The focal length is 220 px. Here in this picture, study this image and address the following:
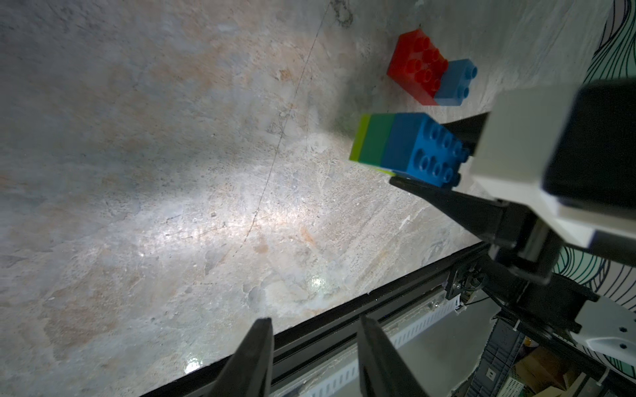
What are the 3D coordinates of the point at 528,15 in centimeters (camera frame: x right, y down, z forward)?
(26.6, -21.8, 27.6)

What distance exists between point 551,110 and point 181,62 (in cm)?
16.6

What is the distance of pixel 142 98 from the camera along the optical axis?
0.118m

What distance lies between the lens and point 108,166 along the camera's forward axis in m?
0.119

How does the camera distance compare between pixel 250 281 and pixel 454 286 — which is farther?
pixel 454 286

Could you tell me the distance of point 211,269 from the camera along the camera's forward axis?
0.545 ft

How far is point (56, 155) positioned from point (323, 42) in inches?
6.48

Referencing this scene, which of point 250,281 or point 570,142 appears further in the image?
point 250,281

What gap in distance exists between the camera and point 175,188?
13.8cm

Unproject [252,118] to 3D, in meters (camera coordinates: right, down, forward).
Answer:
(-0.041, -0.052, 0.149)

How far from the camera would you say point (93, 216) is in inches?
4.79

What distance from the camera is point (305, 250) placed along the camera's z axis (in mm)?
208

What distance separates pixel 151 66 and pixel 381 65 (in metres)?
0.165

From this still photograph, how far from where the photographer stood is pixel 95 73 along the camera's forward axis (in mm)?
106

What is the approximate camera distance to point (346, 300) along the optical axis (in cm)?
26.3

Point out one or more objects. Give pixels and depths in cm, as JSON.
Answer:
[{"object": "table", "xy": [137, 171], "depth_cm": 12.6}, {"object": "red brick", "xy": [414, 66], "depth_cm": 18.7}]

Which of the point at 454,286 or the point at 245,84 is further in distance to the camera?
the point at 454,286

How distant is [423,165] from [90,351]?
239 mm
